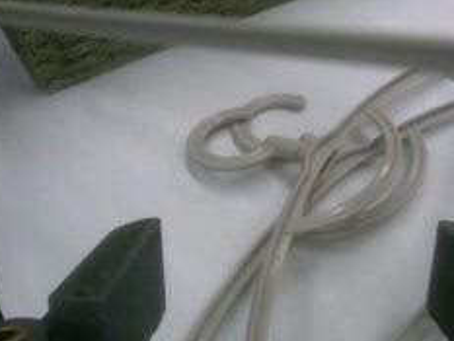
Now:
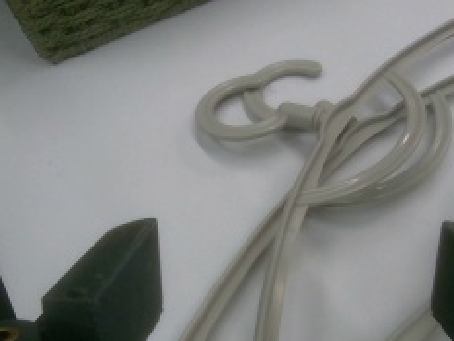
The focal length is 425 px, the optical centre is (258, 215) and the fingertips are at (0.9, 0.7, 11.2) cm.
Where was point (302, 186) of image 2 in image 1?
[288, 215]
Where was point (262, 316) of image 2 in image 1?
[250, 337]
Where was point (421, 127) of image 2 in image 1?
[399, 159]
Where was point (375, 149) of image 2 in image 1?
[356, 179]
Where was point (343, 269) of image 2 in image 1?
[326, 294]
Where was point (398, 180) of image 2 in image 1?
[377, 209]
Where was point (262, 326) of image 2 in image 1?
out of view
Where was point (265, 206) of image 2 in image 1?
[252, 234]
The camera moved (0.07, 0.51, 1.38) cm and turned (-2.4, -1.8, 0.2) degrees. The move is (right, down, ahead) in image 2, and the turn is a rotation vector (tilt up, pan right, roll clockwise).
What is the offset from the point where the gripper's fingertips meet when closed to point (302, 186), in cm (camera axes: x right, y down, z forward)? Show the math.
In image 1: (288, 215)
Lens distortion: small
Corrected for the turn = (288, 215) rotated by (2.4, 1.8, -0.2) degrees = (301, 197)
Parallax in y = 197 - 186 = 11 px
Pixels from centre = 197 - 215 = -18 px
Depth = (focal length × move down - pixels from centre × move ahead) / parallax = (425 × 0.51 - (-18) × 1.38) / 11 = (216.75 - (-24.84)) / 11 = 241.59 / 11 = 22.0 cm
Right of the camera = (x - centre x) × depth / focal length = (302 - 258) × 22.0 / 425 = 2.3 cm
Down from the camera = (y - centre y) × depth / focal length = (186 - 215) × 22.0 / 425 = -1.5 cm
Offset = (right, down, depth) - fingertips = (2.3, -1.5, 22.0) - (0.9, 0.7, 11.2) = (1.4, -2.2, 10.8) cm
Would closing now pinch that exact spot? no
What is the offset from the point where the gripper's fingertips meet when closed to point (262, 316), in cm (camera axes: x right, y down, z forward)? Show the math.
In image 1: (250, 337)
Lens distortion: small
Corrected for the turn = (250, 337) rotated by (2.4, 1.8, -0.2) degrees = (264, 318)
Parallax in x = 264 - 262 = 2 px, too small to triangulate
Depth ≈ 18.8 cm
Right of the camera = (x - centre x) × depth / focal length = (262 - 258) × 18.8 / 425 = 0.2 cm
Down from the camera = (y - centre y) × depth / focal length = (316 - 215) × 18.8 / 425 = 4.5 cm
Offset = (right, down, depth) - fingertips = (0.2, 4.5, 18.8) - (0.9, 0.7, 11.2) = (-0.7, 3.8, 7.6) cm
Would closing now pinch that exact spot? no
